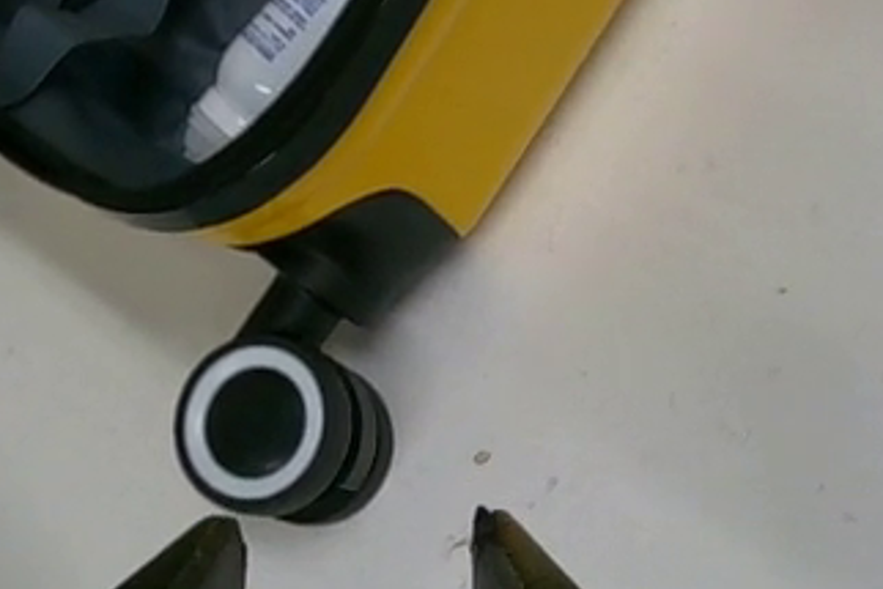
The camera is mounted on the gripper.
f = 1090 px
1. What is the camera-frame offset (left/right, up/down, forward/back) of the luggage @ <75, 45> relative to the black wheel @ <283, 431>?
Left by 6.9 centimetres, up by 12.1 centimetres and forward by 2.8 centimetres.
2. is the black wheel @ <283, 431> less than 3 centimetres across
Nope.
